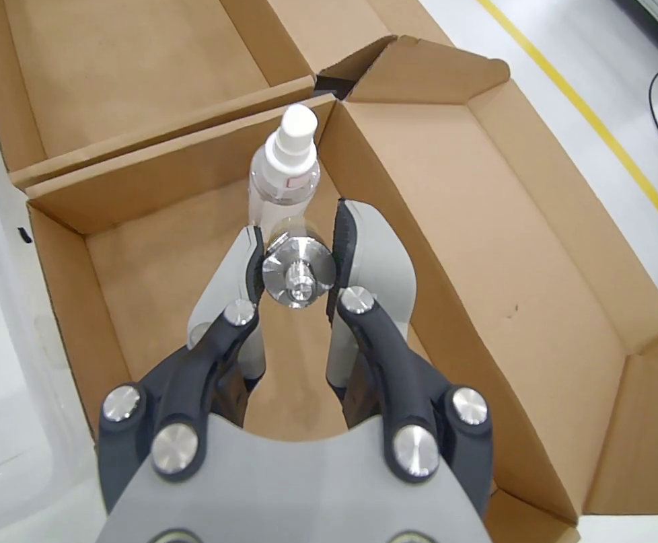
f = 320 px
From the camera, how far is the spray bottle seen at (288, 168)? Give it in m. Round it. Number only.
0.16

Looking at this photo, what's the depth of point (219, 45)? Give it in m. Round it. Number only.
0.29

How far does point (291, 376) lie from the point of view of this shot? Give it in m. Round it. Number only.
0.25

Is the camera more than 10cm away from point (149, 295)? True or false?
True

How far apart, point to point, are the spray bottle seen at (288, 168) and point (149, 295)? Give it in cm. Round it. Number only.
16

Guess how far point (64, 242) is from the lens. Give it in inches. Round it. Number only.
8

